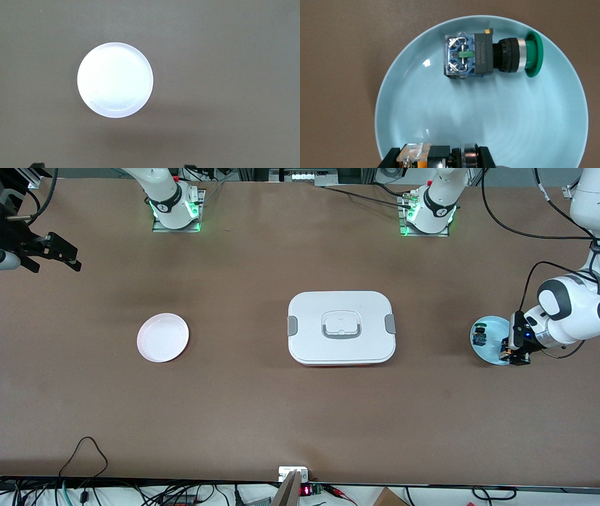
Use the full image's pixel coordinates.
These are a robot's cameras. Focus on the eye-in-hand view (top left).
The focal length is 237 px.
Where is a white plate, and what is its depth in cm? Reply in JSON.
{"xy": [115, 79], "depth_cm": 58.6}
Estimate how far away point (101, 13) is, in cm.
57.1
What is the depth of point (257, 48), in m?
0.572
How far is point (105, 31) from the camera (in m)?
0.576
